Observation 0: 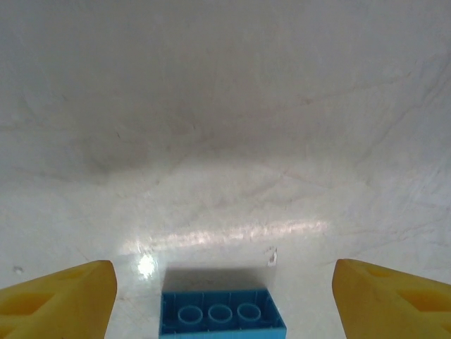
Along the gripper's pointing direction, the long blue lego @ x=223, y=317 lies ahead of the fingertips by 0.030 m.
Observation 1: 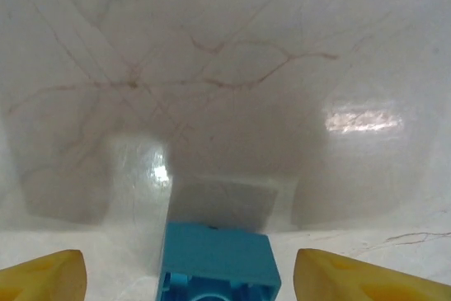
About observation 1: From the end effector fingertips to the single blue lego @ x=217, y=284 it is 0.009 m.
